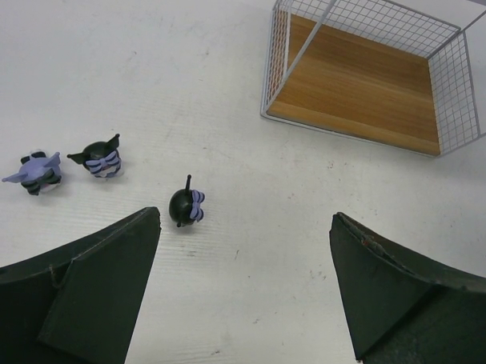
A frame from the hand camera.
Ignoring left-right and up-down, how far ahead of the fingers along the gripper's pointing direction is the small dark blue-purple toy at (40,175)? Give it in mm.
108
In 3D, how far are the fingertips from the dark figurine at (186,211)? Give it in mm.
176
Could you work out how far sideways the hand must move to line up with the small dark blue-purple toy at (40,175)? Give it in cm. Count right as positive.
-20.2
